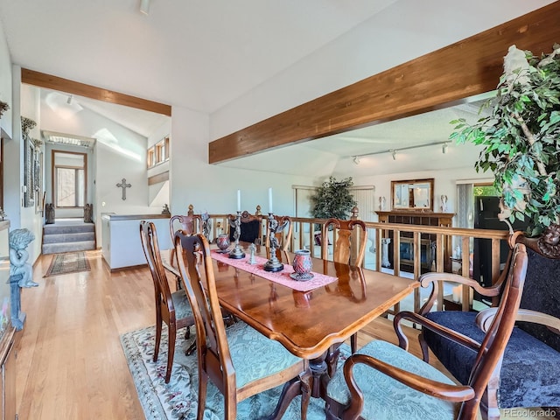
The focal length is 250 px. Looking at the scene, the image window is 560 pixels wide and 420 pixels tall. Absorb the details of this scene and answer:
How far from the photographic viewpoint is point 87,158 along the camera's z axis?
310 inches

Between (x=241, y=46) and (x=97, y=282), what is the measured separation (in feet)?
12.8

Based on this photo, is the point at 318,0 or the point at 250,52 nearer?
the point at 318,0

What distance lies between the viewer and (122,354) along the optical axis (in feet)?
6.64

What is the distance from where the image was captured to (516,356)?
1.20 m

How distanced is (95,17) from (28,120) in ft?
7.61

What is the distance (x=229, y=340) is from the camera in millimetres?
1324

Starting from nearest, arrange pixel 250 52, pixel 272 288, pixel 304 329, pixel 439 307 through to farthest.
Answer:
pixel 304 329 → pixel 272 288 → pixel 439 307 → pixel 250 52

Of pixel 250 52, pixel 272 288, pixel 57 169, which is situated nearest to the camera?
pixel 272 288

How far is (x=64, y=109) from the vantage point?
6.03 metres

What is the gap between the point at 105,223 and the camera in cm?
503

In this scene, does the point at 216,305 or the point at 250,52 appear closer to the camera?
the point at 216,305

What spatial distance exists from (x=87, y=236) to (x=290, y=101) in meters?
6.31

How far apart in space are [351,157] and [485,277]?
4.50 meters

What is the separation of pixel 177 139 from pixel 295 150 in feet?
7.99

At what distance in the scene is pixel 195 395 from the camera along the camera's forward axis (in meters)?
1.60

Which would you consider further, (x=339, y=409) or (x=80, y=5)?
(x=80, y=5)

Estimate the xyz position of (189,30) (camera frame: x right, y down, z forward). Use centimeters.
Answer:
(-97, -192, 271)

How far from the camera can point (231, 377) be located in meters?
1.03

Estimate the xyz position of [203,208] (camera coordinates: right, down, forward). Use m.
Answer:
(-1.48, -0.03, 4.90)

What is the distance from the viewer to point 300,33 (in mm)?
2662

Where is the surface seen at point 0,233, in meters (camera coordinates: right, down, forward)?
(-1.41, 0.12, 1.28)

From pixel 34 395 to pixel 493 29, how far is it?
3814 millimetres
